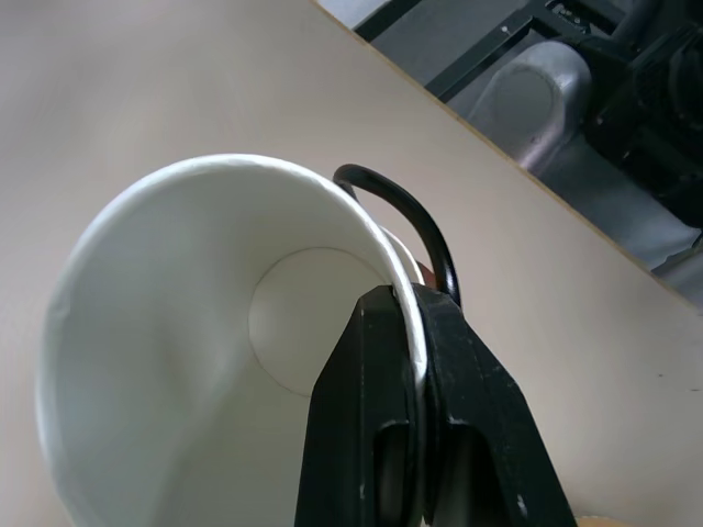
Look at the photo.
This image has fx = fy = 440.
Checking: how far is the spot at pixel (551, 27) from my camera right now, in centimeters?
about 92.3 cm

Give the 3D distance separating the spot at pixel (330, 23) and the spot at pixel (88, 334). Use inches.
about 11.1 in

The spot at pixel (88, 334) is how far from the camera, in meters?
about 0.084 m

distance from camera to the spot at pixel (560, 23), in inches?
about 36.3 in

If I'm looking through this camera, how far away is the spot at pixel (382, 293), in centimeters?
about 7.8 cm

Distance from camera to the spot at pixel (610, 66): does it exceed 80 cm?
no

